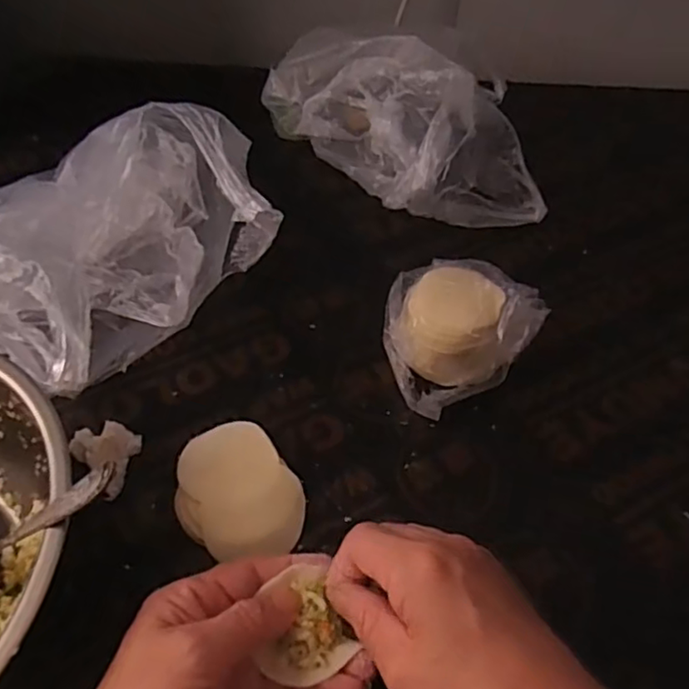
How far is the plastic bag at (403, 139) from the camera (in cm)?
57.9
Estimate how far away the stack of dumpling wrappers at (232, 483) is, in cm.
37.8
